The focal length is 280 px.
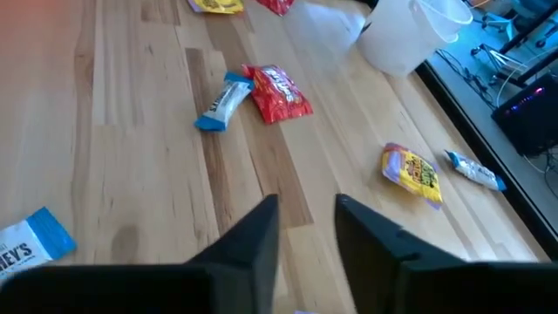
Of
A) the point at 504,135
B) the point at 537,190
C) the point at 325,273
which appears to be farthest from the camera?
the point at 504,135

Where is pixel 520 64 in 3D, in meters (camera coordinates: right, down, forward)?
(2.631, -1.029, 3.128)

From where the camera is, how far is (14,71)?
0.767ft

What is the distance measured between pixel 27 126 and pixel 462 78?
333.8 cm

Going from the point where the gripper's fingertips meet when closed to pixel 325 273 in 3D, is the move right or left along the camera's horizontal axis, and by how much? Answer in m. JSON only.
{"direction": "right", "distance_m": 0.024}

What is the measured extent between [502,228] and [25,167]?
0.498 metres

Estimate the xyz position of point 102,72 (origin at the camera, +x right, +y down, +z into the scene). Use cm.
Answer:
(-17.2, -8.0, 26.5)

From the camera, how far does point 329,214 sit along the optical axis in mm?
273

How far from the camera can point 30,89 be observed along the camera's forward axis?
0.230 m

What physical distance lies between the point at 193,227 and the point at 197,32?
24.9 centimetres

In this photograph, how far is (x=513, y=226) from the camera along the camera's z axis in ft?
1.216

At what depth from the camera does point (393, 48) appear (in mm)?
431

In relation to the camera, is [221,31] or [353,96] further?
[353,96]

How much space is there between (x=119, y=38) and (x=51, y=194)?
18.2 cm

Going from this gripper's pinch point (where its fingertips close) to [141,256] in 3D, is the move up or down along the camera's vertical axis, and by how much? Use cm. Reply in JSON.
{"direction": "down", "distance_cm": 5.0}

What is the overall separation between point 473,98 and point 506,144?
53.1cm

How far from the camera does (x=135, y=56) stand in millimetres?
291

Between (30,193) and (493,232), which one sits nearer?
(30,193)

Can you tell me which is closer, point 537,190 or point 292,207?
point 292,207

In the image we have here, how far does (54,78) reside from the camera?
0.802 feet

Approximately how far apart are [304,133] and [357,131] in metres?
0.078

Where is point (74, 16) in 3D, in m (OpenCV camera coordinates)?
(-0.218, -0.146, 0.291)

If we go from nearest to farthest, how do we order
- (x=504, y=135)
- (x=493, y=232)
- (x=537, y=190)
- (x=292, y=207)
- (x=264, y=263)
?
1. (x=264, y=263)
2. (x=292, y=207)
3. (x=493, y=232)
4. (x=537, y=190)
5. (x=504, y=135)

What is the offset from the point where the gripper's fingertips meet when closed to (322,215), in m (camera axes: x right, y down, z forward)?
(0.025, 0.037, 0.161)

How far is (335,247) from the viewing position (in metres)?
0.256

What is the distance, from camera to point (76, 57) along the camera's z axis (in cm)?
26.4

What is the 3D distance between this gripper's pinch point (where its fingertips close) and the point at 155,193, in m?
0.160
